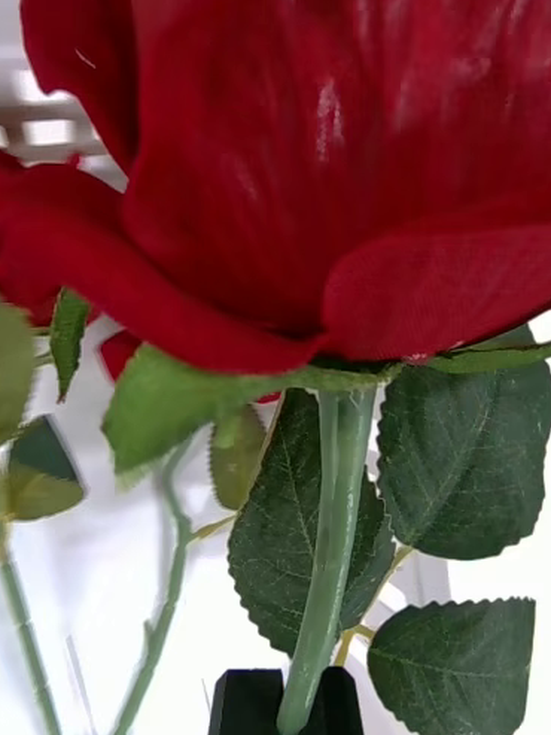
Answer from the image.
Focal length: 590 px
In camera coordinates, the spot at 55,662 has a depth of 0.261 m.
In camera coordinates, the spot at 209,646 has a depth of 0.283 m.
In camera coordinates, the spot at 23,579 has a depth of 0.253 m.
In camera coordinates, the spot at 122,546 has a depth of 0.265 m.
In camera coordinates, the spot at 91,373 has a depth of 0.253 m.
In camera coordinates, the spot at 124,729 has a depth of 0.269 m.
